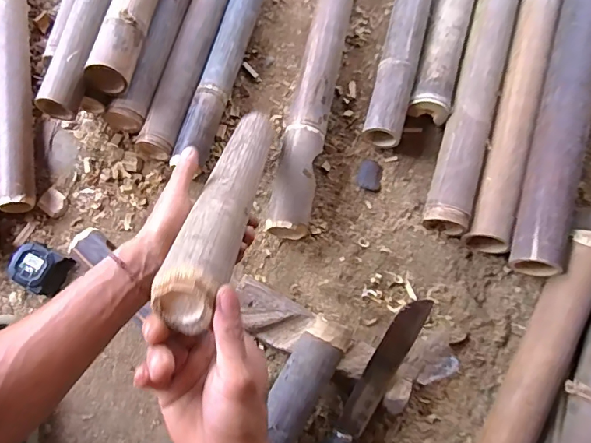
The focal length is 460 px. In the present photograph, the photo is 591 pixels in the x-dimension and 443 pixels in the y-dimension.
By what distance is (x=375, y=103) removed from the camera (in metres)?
0.776

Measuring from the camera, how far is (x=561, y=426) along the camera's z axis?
65.0cm

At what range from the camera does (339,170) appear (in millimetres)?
790

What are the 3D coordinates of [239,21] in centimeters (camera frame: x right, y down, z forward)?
(-9.8, -33.3, 76.4)

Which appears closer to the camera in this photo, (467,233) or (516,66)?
(467,233)

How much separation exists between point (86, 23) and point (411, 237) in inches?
23.42

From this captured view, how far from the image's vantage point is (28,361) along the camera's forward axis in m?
0.329

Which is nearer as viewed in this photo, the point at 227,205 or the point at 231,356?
the point at 231,356

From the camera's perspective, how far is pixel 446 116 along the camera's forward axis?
80.1 cm

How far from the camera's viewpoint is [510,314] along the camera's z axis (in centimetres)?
74.8

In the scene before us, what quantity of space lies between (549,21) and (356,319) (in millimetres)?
574

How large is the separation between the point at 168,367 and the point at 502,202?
1.941 feet

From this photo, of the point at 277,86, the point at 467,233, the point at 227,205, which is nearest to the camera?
the point at 227,205

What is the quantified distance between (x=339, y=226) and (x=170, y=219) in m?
0.395

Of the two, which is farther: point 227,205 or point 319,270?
point 319,270

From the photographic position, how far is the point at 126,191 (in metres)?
0.707

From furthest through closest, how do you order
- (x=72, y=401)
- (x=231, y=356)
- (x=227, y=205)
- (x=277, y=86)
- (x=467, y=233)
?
(x=277, y=86)
(x=467, y=233)
(x=72, y=401)
(x=227, y=205)
(x=231, y=356)

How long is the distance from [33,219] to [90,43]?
28.8 centimetres

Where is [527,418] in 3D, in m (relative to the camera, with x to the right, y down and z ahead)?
(0.283, 0.248, 0.633)

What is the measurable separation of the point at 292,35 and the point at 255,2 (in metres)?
0.090

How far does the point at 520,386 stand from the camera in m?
0.647

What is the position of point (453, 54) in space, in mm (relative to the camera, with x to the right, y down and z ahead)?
(250, -275, 818)

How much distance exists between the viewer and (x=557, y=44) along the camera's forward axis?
0.799m
